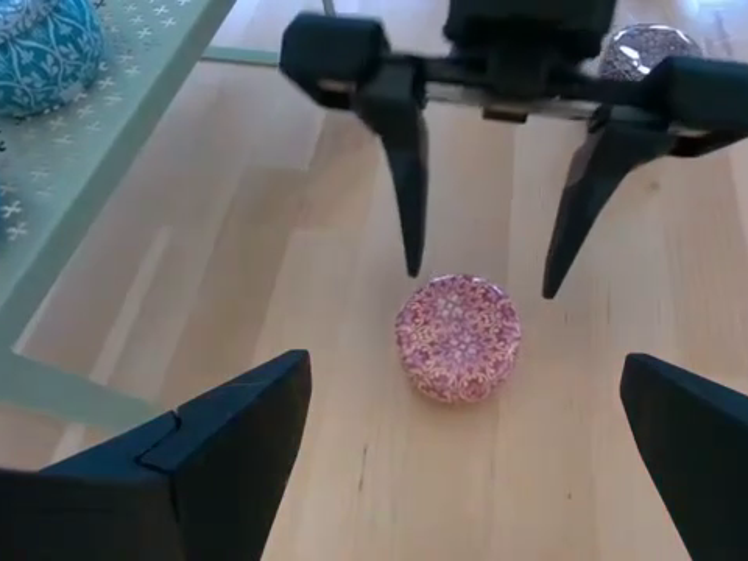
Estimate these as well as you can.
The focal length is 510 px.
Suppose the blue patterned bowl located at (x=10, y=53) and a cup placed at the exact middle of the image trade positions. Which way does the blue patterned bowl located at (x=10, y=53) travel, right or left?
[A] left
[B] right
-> B
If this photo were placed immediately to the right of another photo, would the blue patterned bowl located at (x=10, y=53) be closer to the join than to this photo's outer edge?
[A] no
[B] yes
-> B
